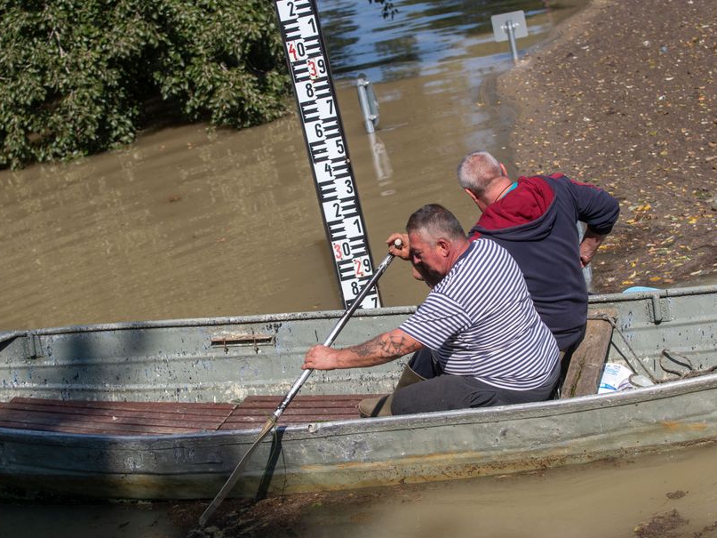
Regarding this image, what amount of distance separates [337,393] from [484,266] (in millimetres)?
2737

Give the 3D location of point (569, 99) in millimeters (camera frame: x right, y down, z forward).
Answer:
(3096, -2485, 14596)

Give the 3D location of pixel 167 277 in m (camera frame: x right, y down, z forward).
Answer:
(-2.07, 0.09, 10.89)

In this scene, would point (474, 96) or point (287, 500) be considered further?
point (474, 96)

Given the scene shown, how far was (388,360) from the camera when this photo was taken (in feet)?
17.2

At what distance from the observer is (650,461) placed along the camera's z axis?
5717mm

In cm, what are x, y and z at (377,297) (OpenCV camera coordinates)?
(16, 24, 842)

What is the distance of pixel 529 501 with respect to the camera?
18.7 ft

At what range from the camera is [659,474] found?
5604 millimetres

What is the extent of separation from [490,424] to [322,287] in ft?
14.5

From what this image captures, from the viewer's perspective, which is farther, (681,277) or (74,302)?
(74,302)

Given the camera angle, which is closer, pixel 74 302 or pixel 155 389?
pixel 155 389

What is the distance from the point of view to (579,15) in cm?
1999

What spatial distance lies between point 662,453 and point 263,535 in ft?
7.79

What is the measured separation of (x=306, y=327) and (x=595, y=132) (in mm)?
6623

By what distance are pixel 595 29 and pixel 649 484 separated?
14.1 metres

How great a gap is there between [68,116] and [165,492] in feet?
33.2

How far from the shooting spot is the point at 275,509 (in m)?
6.22

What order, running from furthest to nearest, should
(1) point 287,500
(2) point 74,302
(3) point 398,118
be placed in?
(3) point 398,118 → (2) point 74,302 → (1) point 287,500

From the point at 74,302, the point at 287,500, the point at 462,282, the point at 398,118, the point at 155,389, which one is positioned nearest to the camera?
the point at 462,282

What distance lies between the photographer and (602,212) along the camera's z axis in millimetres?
6106

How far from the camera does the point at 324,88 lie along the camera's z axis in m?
8.31

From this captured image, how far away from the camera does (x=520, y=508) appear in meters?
5.65
